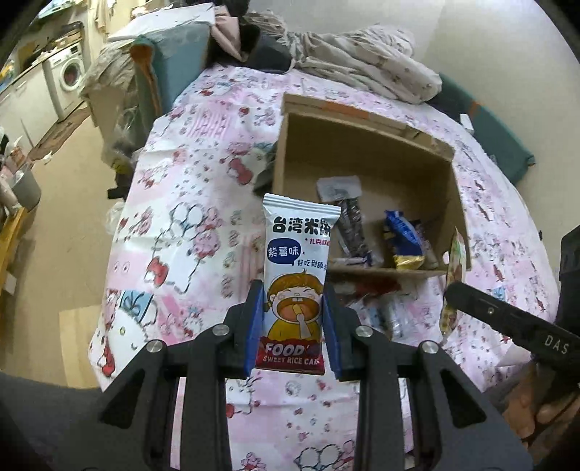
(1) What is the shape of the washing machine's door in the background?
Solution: Round
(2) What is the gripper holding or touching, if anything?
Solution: A tall, colourful snack packet
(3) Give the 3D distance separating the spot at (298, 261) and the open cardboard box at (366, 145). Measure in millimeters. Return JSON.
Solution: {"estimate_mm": 251}
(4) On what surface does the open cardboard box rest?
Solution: A pink cartoon-print sheet
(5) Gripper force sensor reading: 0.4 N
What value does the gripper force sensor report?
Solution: 0.4 N
